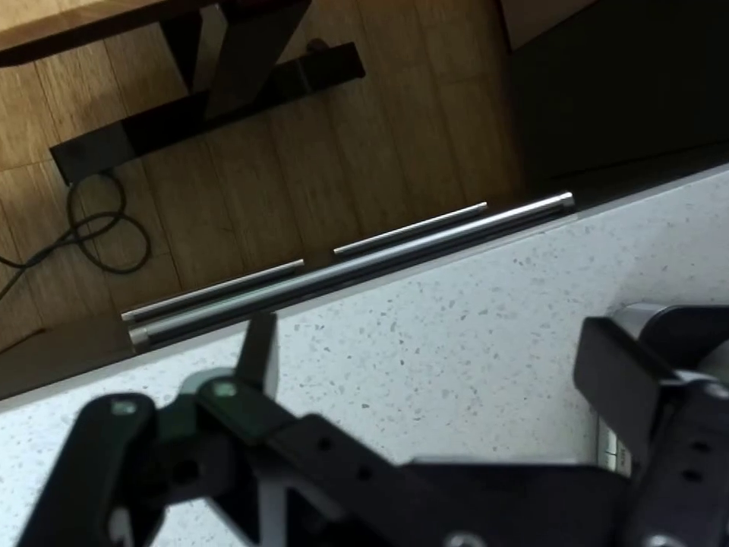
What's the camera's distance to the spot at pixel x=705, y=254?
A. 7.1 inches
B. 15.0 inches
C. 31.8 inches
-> B
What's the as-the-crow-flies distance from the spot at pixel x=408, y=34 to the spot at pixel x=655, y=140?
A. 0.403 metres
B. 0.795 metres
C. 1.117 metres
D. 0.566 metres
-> D
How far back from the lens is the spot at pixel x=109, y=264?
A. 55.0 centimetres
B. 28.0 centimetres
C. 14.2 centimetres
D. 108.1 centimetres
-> D
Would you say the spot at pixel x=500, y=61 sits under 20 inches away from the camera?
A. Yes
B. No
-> B
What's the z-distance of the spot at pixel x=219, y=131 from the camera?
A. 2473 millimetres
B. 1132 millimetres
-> B
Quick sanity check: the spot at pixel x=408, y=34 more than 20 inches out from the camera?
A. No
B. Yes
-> B
